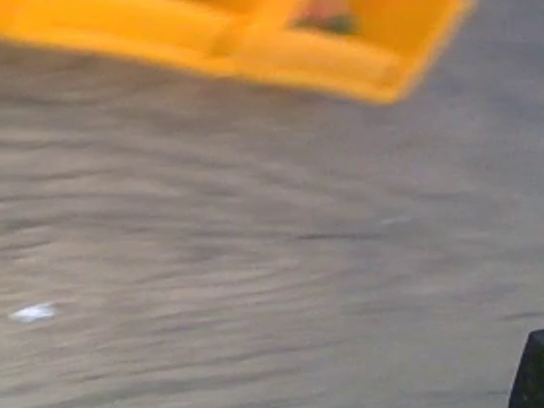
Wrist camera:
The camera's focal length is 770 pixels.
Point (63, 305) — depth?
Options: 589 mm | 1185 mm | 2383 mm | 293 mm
293 mm
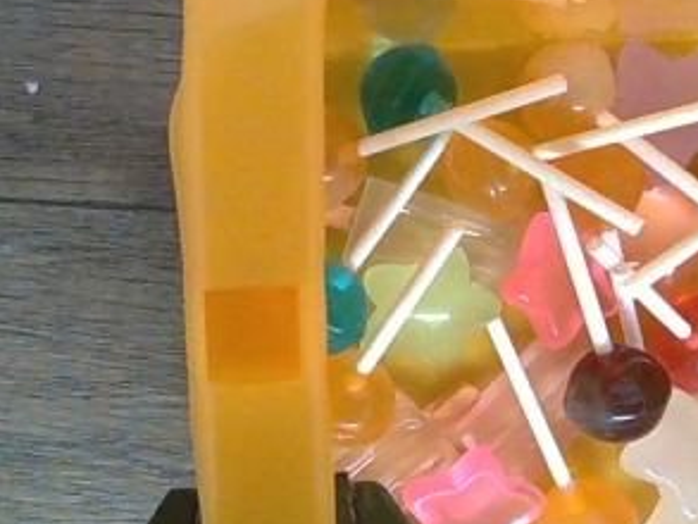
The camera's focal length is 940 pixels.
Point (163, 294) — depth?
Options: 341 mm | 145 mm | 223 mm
145 mm
